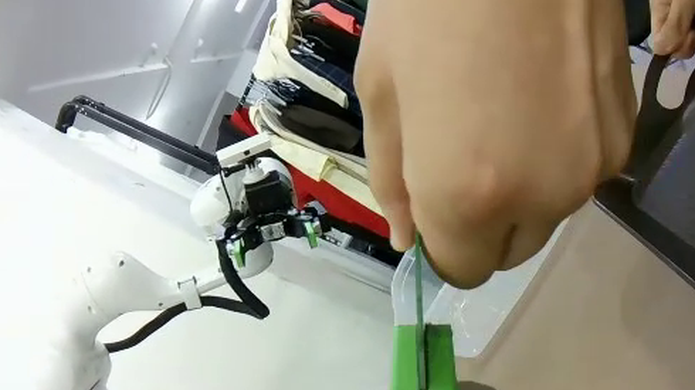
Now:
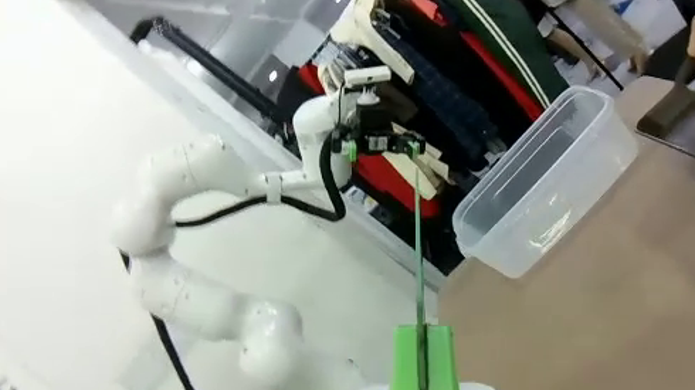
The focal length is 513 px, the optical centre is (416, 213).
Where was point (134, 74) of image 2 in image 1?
[64, 165]
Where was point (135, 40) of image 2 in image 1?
[62, 129]
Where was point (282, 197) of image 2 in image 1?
[203, 299]
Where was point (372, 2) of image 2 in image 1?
[286, 29]
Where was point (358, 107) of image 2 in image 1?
[245, 187]
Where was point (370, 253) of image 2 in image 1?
[351, 292]
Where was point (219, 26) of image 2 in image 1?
[159, 80]
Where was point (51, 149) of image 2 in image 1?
[6, 261]
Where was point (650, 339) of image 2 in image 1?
out of view
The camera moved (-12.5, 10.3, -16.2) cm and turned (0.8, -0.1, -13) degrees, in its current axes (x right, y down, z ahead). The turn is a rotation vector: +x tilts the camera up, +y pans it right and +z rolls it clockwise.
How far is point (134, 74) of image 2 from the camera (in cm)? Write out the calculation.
In image 1: (64, 165)
Lens distortion: too large to triangulate
Estimated depth ≈ 169.3 cm
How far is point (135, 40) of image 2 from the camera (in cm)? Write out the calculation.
In image 1: (62, 129)
Lens distortion: too large to triangulate
Estimated depth ≈ 194.6 cm
